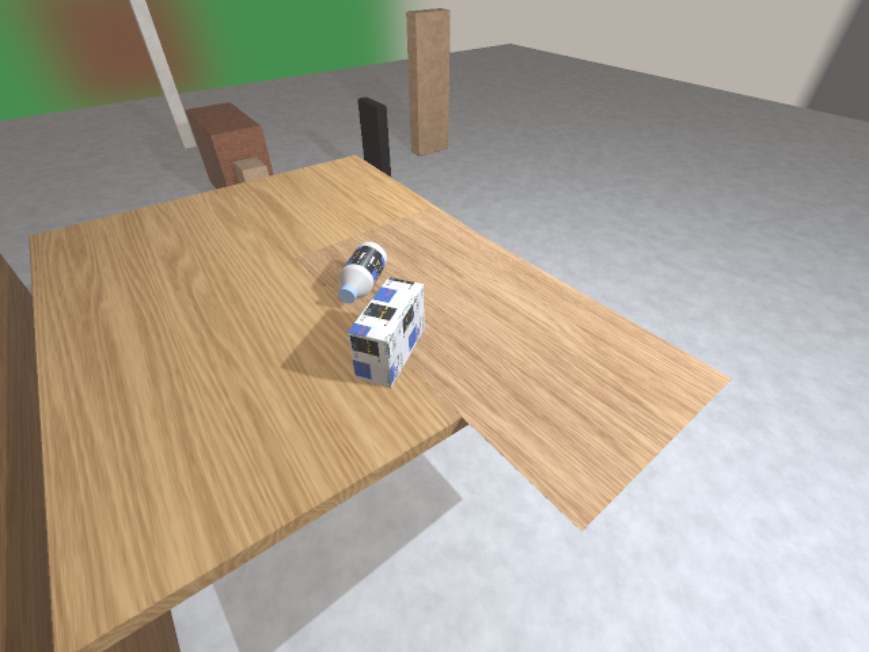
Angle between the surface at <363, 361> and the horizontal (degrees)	90 degrees
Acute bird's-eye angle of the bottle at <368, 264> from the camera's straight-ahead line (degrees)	14 degrees
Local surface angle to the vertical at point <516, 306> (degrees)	90 degrees
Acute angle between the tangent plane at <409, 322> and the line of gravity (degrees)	1 degree
